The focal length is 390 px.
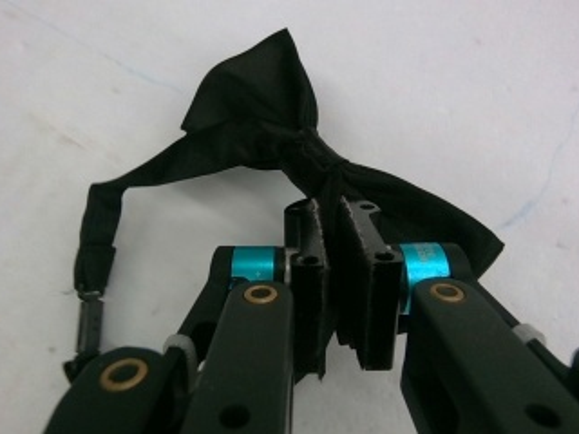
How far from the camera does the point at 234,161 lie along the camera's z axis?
12.1cm

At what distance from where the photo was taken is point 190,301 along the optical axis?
0.444 ft

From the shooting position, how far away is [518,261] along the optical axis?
0.132 metres

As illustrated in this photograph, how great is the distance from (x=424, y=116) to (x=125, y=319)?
5.16 inches

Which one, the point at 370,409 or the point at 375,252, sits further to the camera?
the point at 370,409

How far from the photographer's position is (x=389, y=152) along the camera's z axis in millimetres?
146

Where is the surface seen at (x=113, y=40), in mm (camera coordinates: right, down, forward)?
(-77, -77, 170)

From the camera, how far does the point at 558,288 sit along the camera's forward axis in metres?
0.129

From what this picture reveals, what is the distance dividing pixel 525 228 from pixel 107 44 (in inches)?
7.16

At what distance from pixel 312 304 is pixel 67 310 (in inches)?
4.08

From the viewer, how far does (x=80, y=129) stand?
15.8cm

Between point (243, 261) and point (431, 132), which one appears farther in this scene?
point (431, 132)

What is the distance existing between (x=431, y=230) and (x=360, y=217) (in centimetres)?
3.0

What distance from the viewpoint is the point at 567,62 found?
0.498ft

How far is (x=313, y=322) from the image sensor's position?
0.077 m

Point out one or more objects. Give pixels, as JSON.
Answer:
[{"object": "black bow tie", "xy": [266, 109]}]

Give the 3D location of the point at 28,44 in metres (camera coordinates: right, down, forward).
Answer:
(-0.116, -0.077, 0.172)

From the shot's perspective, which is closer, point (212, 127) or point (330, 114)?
point (212, 127)
